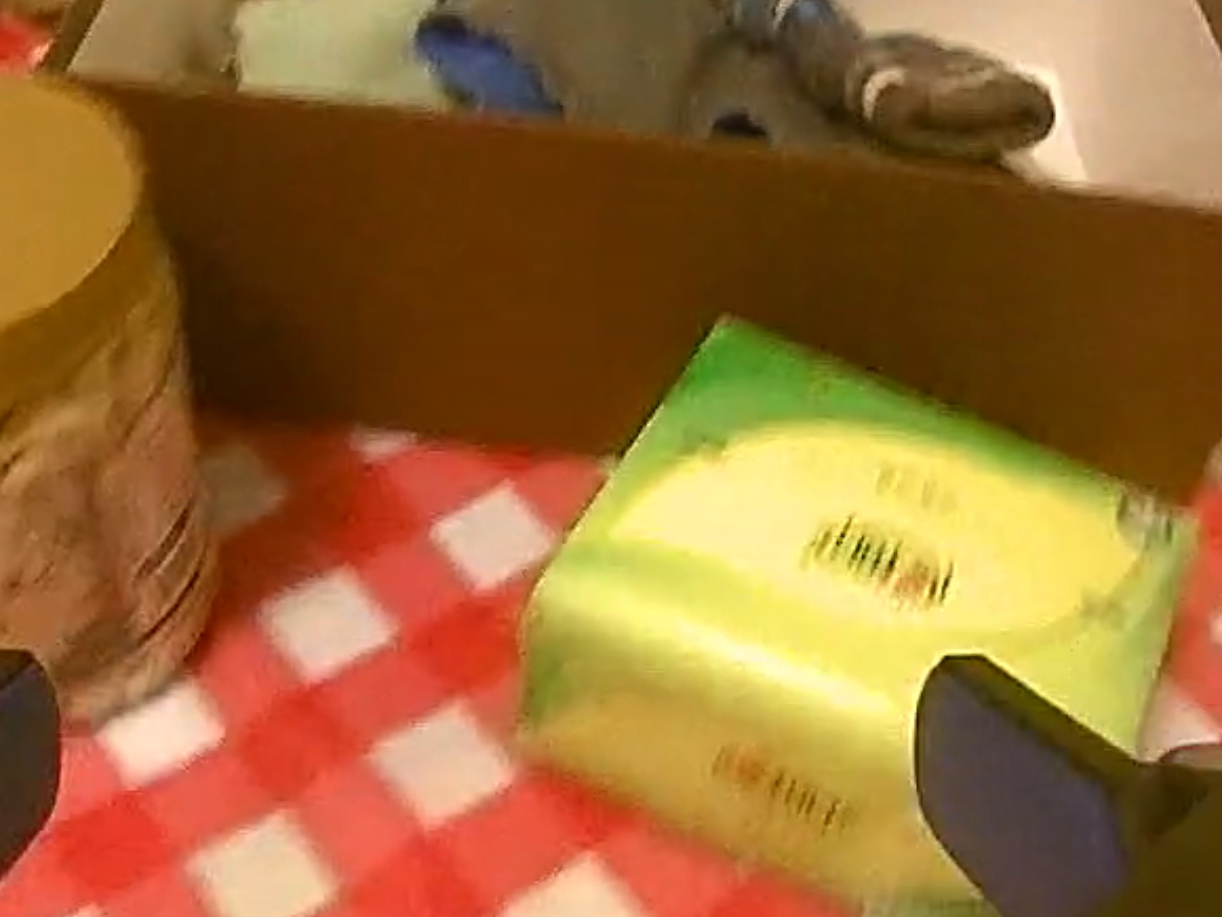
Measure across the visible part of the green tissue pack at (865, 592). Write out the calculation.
Actual size ≈ 11.5 cm
Edge pixels: (748, 859), (946, 410)
Apparent size = sqrt((946 - 748)^2 + (859 - 410)^2) = 491 px
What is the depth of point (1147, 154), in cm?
51.1
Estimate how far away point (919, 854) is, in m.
0.316
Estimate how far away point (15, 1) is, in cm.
59.8
